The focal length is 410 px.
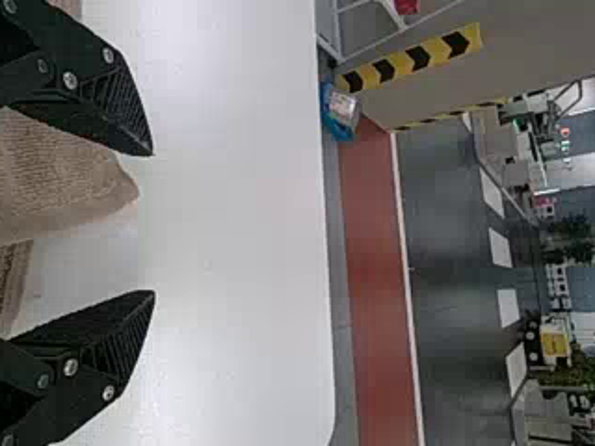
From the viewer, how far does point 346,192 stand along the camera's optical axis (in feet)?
7.574

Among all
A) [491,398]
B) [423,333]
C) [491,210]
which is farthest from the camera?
[491,210]

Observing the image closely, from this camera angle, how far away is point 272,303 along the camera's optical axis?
339mm

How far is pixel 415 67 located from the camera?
2103mm

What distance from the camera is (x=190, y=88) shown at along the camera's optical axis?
0.998 feet

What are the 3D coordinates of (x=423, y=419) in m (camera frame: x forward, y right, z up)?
(2.788, 0.871, -1.364)

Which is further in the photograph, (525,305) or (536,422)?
(525,305)

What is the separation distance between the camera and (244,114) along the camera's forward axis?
1.149ft

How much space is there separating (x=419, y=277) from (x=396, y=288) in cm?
51.6

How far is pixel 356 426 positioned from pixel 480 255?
404.2cm

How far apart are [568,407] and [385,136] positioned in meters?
7.548

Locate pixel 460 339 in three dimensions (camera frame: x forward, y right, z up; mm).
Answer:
(3916, 1585, -1134)

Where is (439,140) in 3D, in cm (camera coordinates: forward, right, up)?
(440.6, 155.9, 90.7)

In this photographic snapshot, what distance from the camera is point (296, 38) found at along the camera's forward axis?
17.35 inches

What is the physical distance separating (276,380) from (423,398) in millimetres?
2900

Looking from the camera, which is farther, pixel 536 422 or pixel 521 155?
pixel 521 155

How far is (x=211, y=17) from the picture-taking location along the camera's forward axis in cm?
33.4

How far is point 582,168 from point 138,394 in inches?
584.87

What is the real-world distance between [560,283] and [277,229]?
15272 millimetres

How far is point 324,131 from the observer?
2.192 meters

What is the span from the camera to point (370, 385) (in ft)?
7.250

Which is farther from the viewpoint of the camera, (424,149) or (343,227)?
(424,149)

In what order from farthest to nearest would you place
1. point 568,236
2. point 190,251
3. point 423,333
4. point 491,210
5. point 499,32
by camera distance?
point 568,236 → point 491,210 → point 423,333 → point 499,32 → point 190,251
